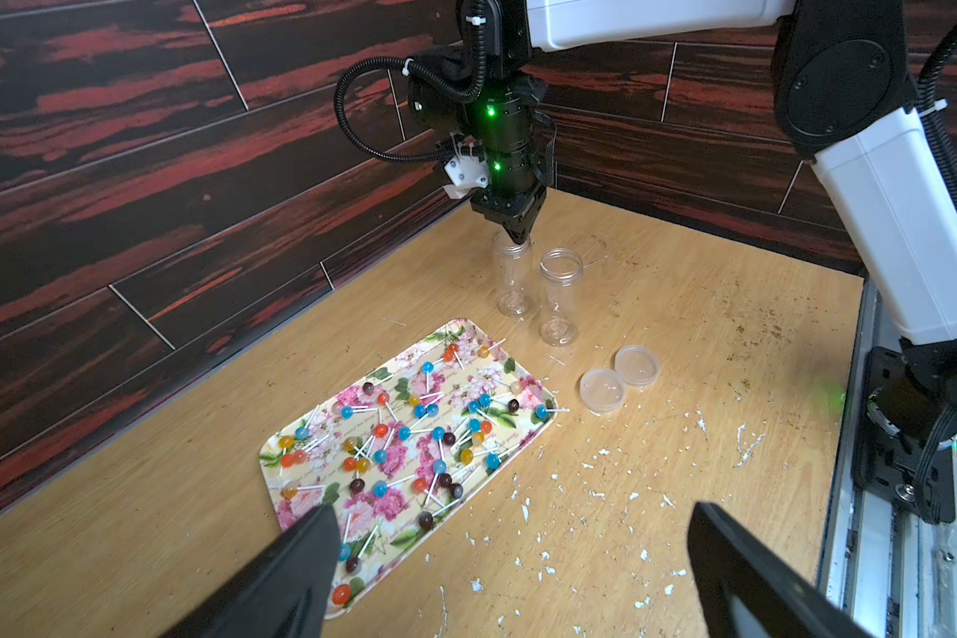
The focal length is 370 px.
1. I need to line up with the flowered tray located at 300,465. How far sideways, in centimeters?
left: 23.2
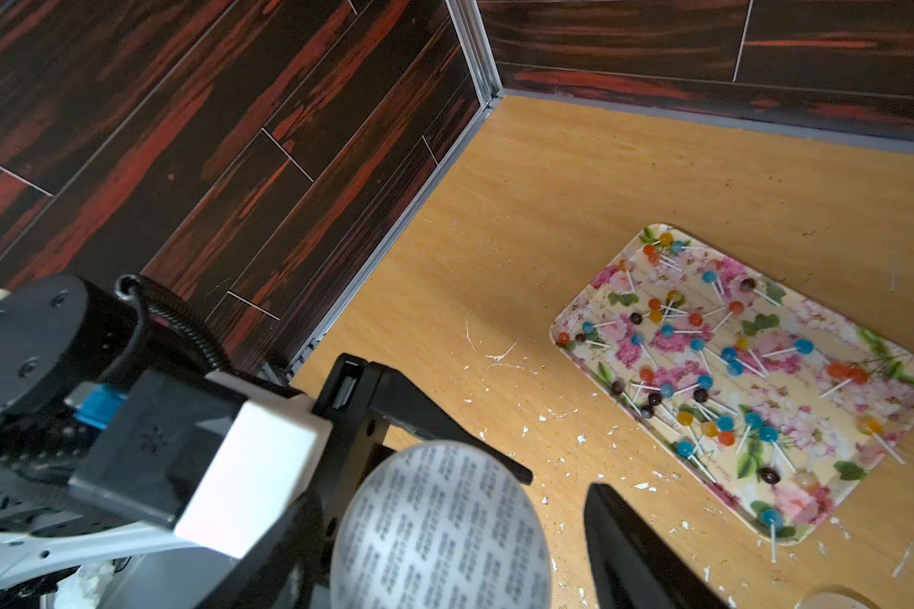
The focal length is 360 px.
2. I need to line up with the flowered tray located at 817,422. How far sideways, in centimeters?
right: 35.5
